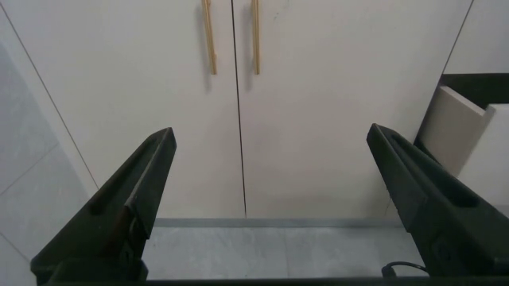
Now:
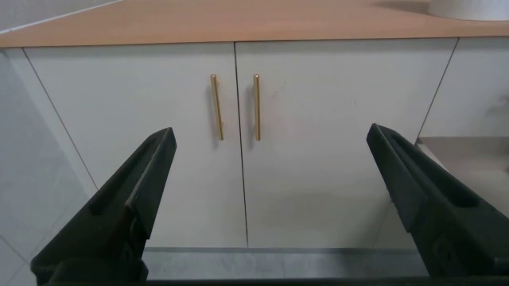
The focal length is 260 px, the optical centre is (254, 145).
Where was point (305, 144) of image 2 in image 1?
[310, 84]
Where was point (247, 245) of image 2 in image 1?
[245, 216]
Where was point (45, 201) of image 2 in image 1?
[11, 149]
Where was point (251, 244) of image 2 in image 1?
[250, 214]
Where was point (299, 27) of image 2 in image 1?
out of view
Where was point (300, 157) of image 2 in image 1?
[304, 101]
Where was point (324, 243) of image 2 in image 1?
[329, 213]
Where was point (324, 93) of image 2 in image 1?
[334, 14]
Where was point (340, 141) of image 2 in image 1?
[351, 80]
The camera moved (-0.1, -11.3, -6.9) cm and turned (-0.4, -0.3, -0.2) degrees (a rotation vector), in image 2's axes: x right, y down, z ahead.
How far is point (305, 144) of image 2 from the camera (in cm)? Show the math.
Match in image 1: (310, 84)
Lens distortion: small
Without the rotation = (310, 84) rotated by (0.4, 0.3, 0.2) degrees = (312, 82)
Parallax in y = 82 - 144 = -62 px
Pixels from centre = 82 - 145 = -63 px
Depth = (focal length · move down - pixels from centre · move ahead) / parallax = (260 · (-11.3) - (-63) · (-6.9)) / (-62) = (-2938 - 434.7) / (-62) = -3372.7 / (-62) = 54.4 cm
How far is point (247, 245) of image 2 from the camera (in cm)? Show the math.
Match in image 1: (245, 216)
Lens distortion: small
Without the rotation = (245, 216) rotated by (0.4, 0.3, 0.2) degrees = (246, 214)
Parallax in y = 214 - 245 = -31 px
Pixels from centre = 214 - 145 = 69 px
Depth = (focal length · move down - pixels from centre · move ahead) / parallax = (260 · (-11.3) - 69 · (-6.9)) / (-31) = (-2938 - (-476.1)) / (-31) = -2461.9 / (-31) = 79.4 cm
